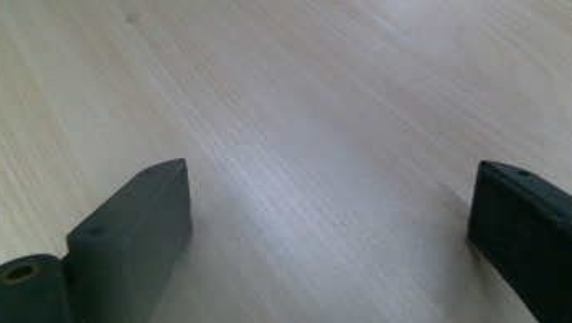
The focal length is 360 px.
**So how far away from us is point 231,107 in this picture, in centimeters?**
Maybe 12.4 centimeters.

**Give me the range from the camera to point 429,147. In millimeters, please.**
Close to 115 millimeters.

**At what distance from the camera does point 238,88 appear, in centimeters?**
About 12.8 centimeters.

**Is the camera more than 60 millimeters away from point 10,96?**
Yes

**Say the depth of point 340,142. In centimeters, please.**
The camera is 11.7 centimeters from point 340,142.

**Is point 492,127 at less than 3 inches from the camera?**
No

